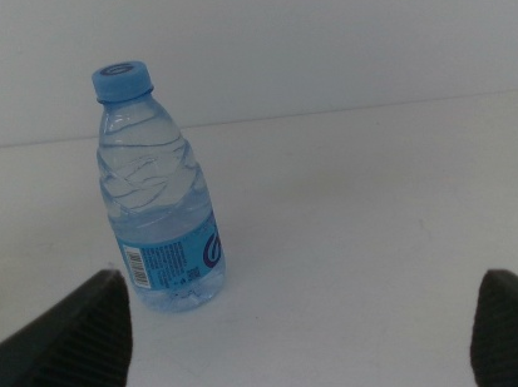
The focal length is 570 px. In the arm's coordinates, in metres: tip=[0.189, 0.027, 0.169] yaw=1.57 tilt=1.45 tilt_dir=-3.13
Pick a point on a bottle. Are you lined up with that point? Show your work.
Bottle: at (153, 187)
Where the gripper would land if lowered vertically: below the picture
Gap right in the picture ≈ -0.088 m
Gap up in the picture ≈ 0.203 m
Picture right, in the arm's axes = (cos(yaw), sin(yaw)) = (cos(1.57), sin(1.57)) = (0.001, 1.000)
Picture up, in the arm's axes = (-sin(yaw), cos(yaw)) = (-1.000, 0.001)
Move = gap right × picture right + gap up × picture up = -0.088 × (0.001, 1.000) + 0.203 × (-1.000, 0.001) = (-0.203, -0.088) m
New position = tip + move = (0.189, 0.027) + (-0.203, -0.088) = (-0.014, -0.061) m
Distance to move = √((-0.203)² + (-0.088)²) = 0.221 m
Lined up (within 0.02 m)? 0.221 ≥ 0.02, so no
